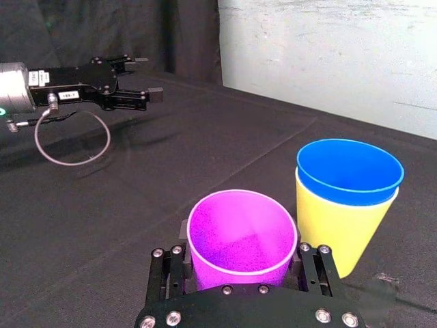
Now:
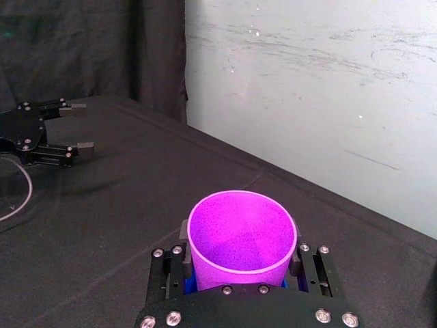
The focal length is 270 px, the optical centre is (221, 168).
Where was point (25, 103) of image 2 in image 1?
[96, 58]
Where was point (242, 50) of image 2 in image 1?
[276, 13]
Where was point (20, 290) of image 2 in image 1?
[118, 213]
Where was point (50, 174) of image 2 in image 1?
[114, 132]
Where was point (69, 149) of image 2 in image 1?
[142, 93]
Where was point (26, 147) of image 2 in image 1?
[106, 91]
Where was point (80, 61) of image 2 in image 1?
[120, 39]
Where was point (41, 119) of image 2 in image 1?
[113, 70]
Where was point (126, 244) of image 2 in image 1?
[202, 177]
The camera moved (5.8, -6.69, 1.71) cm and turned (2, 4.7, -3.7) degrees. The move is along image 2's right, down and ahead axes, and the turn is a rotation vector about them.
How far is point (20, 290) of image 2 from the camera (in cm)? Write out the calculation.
Match in image 1: (118, 213)
Lens distortion: small
Corrected for the turn = (118, 213) rotated by (-2, -4.7, 3.7) degrees = (88, 217)
Disparity in y = 217 − 290 = -73 px
Pixels from centre = 217 − 168 = 49 px
Depth = (focal length × move down − pixels from centre × move ahead) ÷ disparity = (270 × (-6.69) − 49 × 1.71) ÷ (-73) = (-1806.3 − 83.79) ÷ (-73) = -1890.09 ÷ (-73) = 25.9 cm
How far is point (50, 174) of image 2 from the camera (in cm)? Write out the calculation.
Match in image 1: (114, 132)
Lens distortion: small
Corrected for the turn = (114, 132) rotated by (-2, -4.7, 3.7) degrees = (90, 133)
Disparity in y = 133 − 174 = -41 px
Pixels from centre = 133 − 168 = -35 px
Depth = (focal length × move down − pixels from centre × move ahead) ÷ disparity = (270 × (-6.69) − (-35) × 1.71) ÷ (-41) = (-1806.3 − (-59.85)) ÷ (-41) = -1746.45 ÷ (-41) = 42.6 cm
